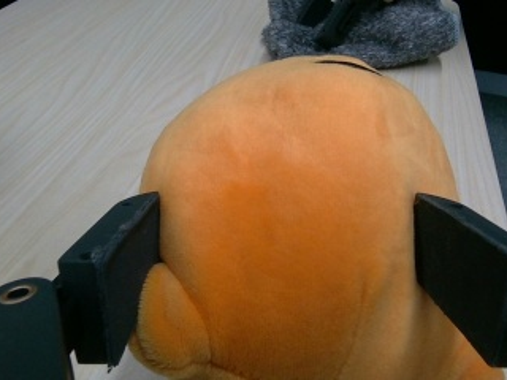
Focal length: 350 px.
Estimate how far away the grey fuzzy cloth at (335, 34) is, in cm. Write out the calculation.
Real size ≈ 16.9 cm
Edges: (263, 34), (458, 34)
Size in pixels = 458 − 263 = 195 px
Depth = focal length × real size ÷ size in pixels = 350 × 16.9 ÷ 195 = 30.3 cm
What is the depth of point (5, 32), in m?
0.43
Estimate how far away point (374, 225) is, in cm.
8.5
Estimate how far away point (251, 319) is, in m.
0.08
